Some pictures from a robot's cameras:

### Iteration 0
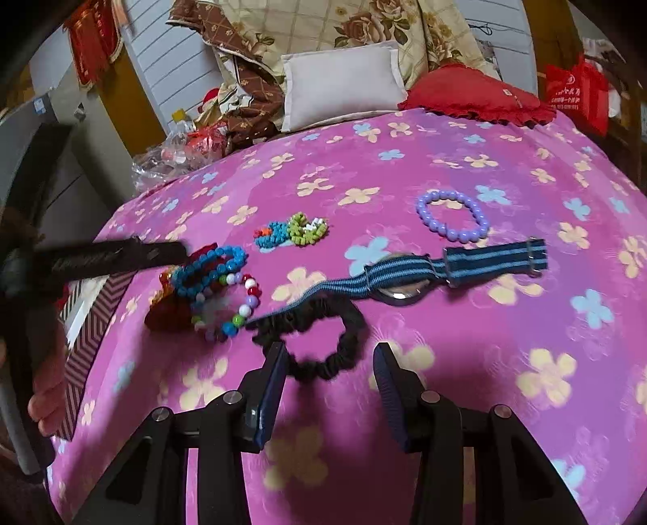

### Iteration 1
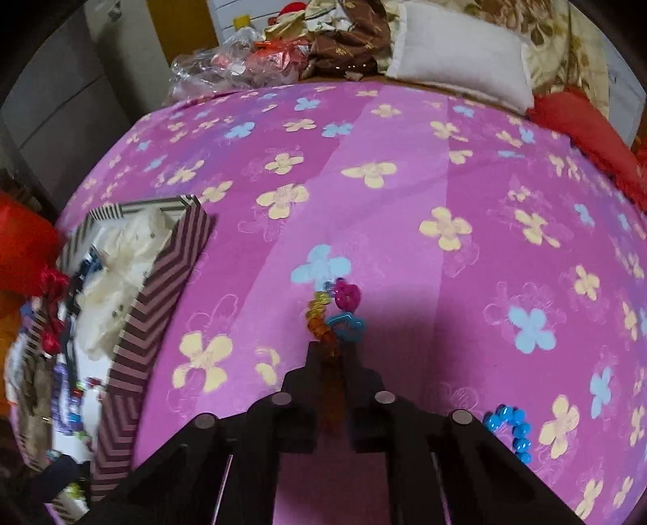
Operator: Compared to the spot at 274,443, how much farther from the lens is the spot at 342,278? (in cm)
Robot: 9.4
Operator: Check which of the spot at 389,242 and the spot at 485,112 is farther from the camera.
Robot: spot at 485,112
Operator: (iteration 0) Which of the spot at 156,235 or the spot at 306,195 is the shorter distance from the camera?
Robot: spot at 306,195
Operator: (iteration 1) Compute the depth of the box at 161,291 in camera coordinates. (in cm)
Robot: 14.1
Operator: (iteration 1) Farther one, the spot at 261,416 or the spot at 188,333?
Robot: spot at 188,333
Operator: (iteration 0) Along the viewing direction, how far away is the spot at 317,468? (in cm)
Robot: 10.4
